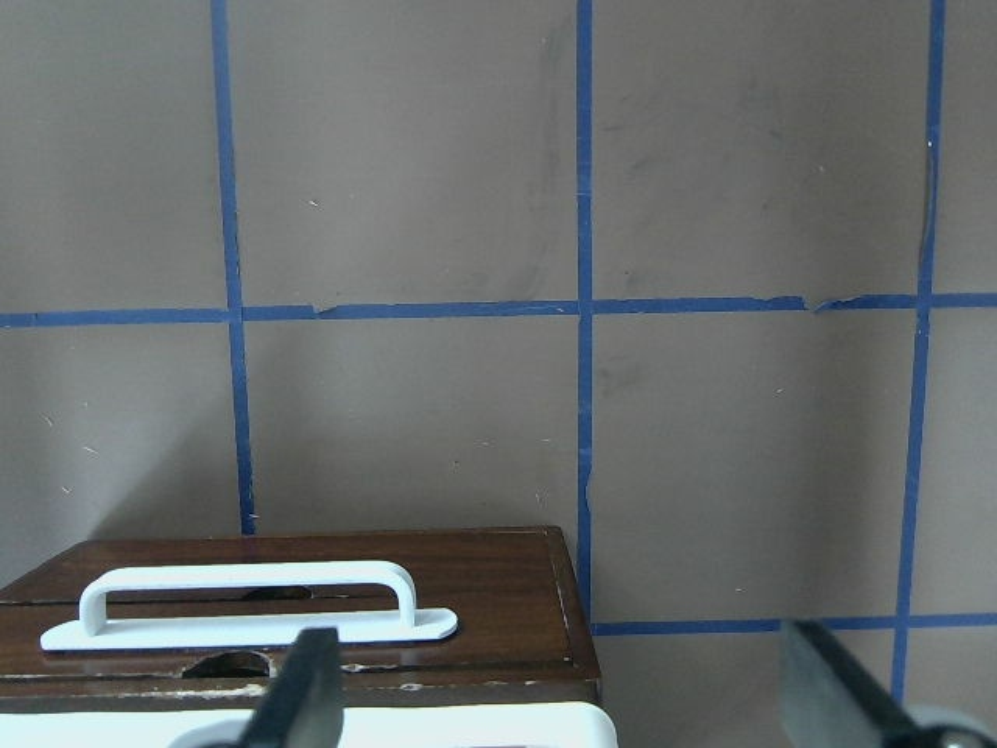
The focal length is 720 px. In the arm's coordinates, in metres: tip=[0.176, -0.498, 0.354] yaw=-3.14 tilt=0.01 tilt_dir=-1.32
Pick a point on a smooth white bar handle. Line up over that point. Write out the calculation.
Smooth white bar handle: pixel (309, 572)
Going straight down, the gripper lands at: (522, 416)
Error right in the picture ≈ -0.113 m
Error up in the picture ≈ -0.058 m
Picture right, in the arm's axes = (cos(yaw), sin(yaw)) = (cos(-3.14), sin(-3.14)) = (-1.000, -0.002)
Picture up, in the arm's axes = (-sin(yaw), cos(yaw)) = (0.002, -1.000)
Move = error right × picture right + error up × picture up = -0.113 × (-1.000, -0.002) + (-0.058) × (0.002, -1.000) = (0.113, 0.058) m
New position = tip + move = (0.176, -0.498) + (0.113, 0.058) = (0.289, -0.440) m
Distance to move = √(0.113² + 0.058²) = 0.127 m
Lined up before moving (within 0.02 m)? 0.127 ≥ 0.02, so no
